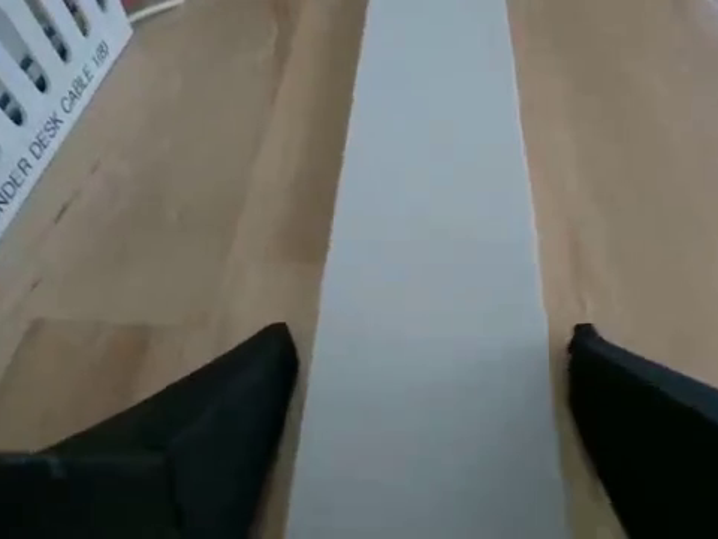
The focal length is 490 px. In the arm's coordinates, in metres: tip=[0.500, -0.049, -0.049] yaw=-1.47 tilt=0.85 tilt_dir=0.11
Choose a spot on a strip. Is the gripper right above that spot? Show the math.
Strip: at (436, 270)
Going straight down, the gripper lands at: (429, 353)
Error right in the picture: about 0.000 m
Error up in the picture: about 0.014 m
Picture right, in the arm's axes = (cos(yaw), sin(yaw)) = (cos(-1.47), sin(-1.47)) = (0.101, -0.995)
Picture up, in the arm's axes = (-sin(yaw), cos(yaw)) = (0.995, 0.101)
Move = error right * picture right + error up * picture up = 0.000 * (0.101, -0.995) + 0.014 * (0.995, 0.101) = (0.014, 0.001) m
Target = tip + move = (0.500, -0.049) + (0.014, 0.001) = (0.514, -0.048) m
Distance to move = sqrt(0.014^2 + 0.001^2) = 0.014 m
Lined up (within 0.02 m)? 0.014 < 0.02, so yes
